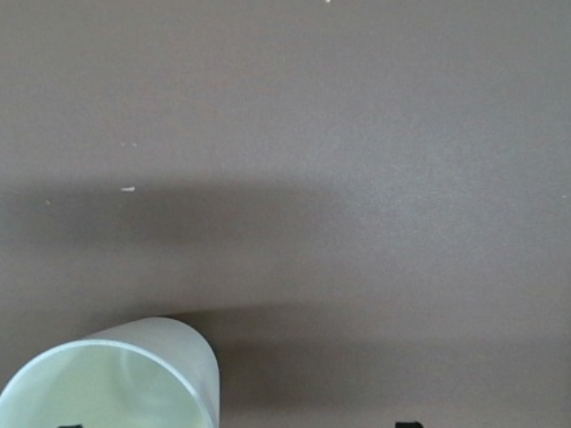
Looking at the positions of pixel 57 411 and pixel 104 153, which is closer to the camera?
pixel 57 411

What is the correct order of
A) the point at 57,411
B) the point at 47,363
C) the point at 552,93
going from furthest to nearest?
the point at 552,93 → the point at 57,411 → the point at 47,363

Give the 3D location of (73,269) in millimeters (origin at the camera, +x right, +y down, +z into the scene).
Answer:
(-100, 26, 243)

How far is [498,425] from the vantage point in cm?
24.2

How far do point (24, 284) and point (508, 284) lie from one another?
0.227m

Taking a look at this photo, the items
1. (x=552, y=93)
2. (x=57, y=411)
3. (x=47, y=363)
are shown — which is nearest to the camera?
(x=47, y=363)

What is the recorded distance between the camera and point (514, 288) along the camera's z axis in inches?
9.49

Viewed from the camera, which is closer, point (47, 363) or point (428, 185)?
point (47, 363)

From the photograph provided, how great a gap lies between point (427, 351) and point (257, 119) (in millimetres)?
133

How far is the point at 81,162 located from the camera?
242 mm

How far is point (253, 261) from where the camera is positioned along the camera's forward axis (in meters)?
0.242

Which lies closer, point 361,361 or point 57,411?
point 57,411

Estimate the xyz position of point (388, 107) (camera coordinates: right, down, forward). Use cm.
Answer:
(4.6, -4.8, 24.0)

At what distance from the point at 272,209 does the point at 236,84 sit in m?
0.059

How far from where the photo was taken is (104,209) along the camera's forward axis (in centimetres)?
24.2

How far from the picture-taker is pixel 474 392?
24.2cm

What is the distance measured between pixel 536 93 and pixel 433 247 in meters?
0.083

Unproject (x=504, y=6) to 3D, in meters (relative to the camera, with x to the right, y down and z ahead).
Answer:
(0.098, -0.093, 0.239)

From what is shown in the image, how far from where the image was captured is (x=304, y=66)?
241mm

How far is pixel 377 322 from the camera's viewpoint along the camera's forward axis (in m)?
0.242

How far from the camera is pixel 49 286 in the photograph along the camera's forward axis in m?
0.243

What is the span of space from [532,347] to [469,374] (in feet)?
0.104

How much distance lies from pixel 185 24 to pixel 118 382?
0.168 metres
